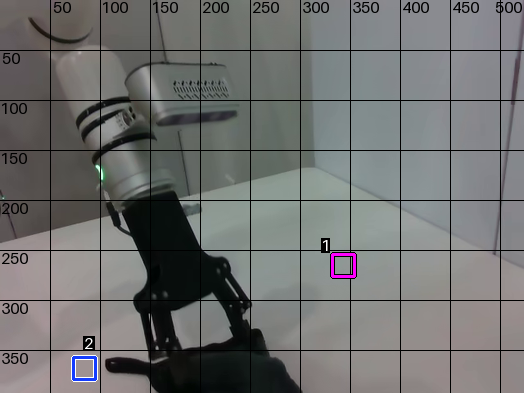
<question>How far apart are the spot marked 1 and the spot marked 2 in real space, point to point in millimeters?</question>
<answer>293 millimetres</answer>
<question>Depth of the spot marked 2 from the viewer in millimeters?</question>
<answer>451 millimetres</answer>
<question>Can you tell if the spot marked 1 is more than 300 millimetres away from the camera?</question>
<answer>Yes</answer>
